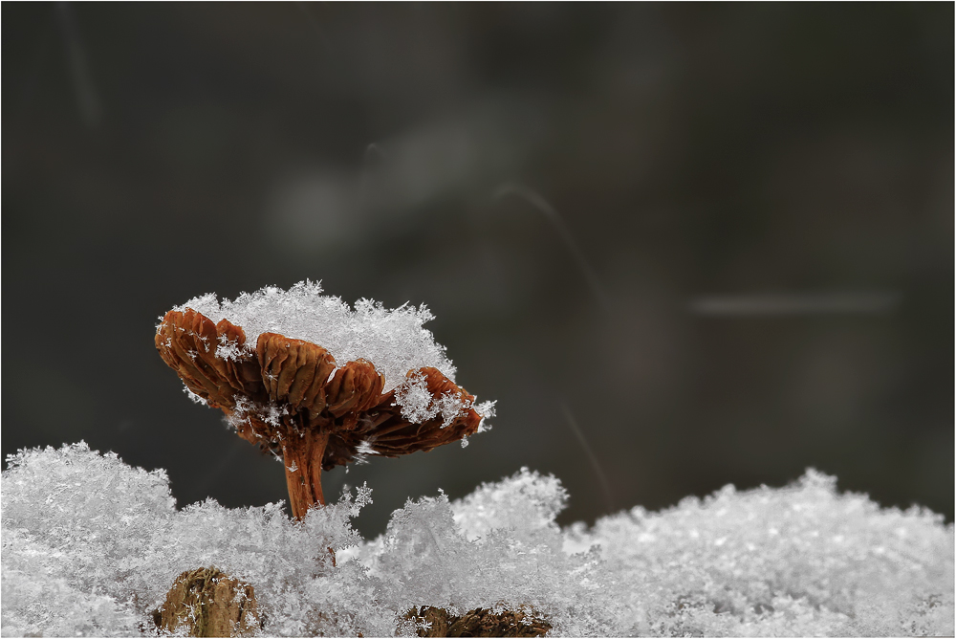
- Give an estimate of the distance between the mushroom at pixel (x=310, y=400) and the mushroom stem at pixel (x=305, y=470). (in m)
- 0.010 metres
